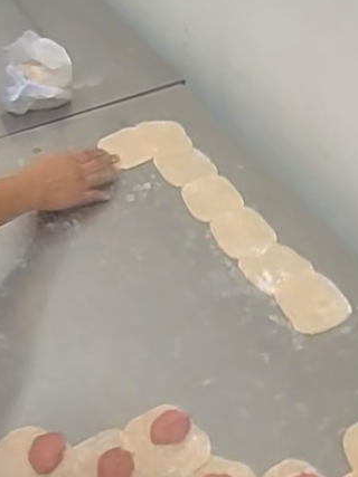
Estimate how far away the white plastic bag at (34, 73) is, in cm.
105.9
